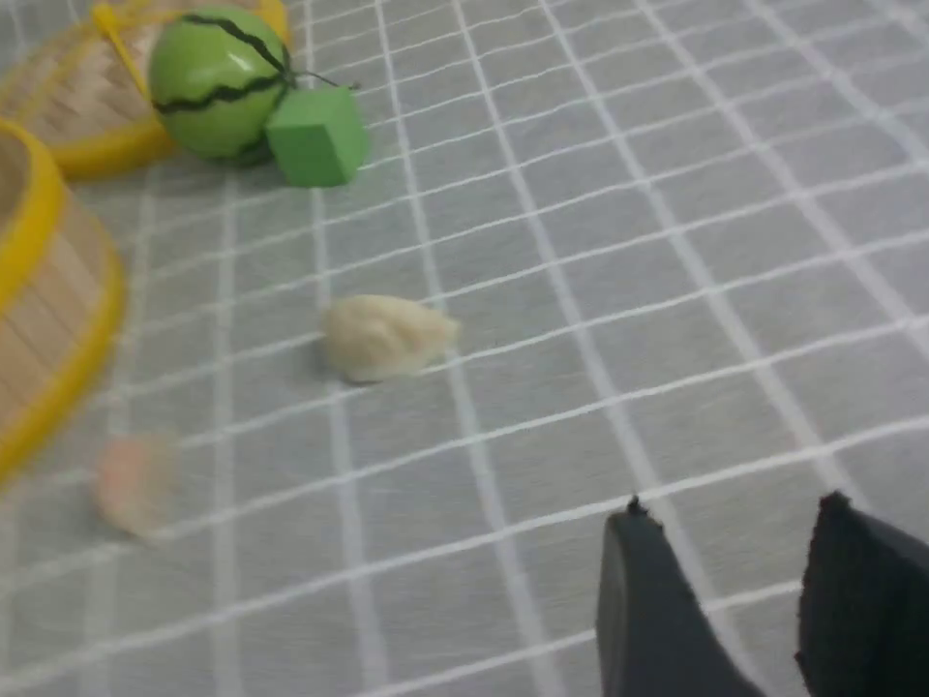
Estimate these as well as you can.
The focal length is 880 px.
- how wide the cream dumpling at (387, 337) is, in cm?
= 3.1
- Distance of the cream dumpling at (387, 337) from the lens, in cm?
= 32.3
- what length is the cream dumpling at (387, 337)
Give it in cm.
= 5.2
